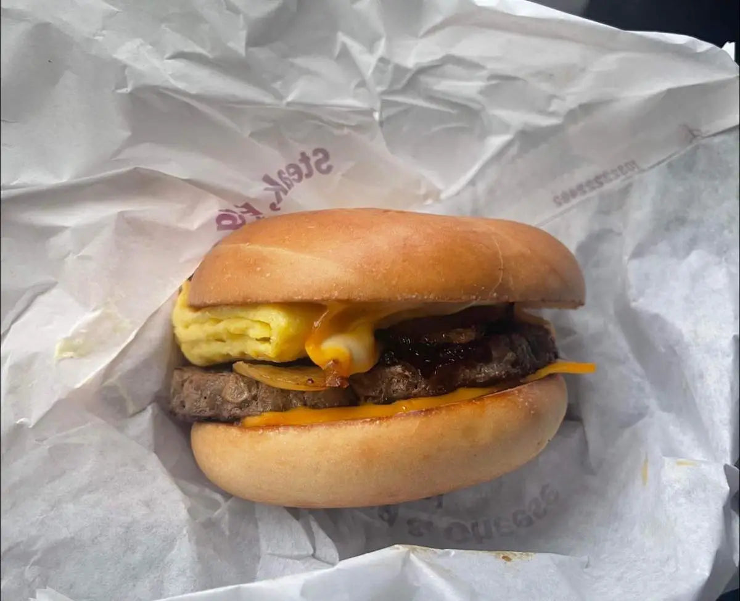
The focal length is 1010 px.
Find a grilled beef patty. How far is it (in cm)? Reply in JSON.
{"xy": [393, 372], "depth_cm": 27.9}
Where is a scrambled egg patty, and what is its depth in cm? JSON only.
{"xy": [242, 331], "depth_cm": 28.0}
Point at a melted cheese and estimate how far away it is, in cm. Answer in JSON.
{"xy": [401, 405], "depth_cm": 27.2}
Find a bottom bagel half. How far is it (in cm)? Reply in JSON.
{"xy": [383, 451], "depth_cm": 26.2}
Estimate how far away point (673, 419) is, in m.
0.324
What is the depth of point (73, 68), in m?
0.295
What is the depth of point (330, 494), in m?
0.269
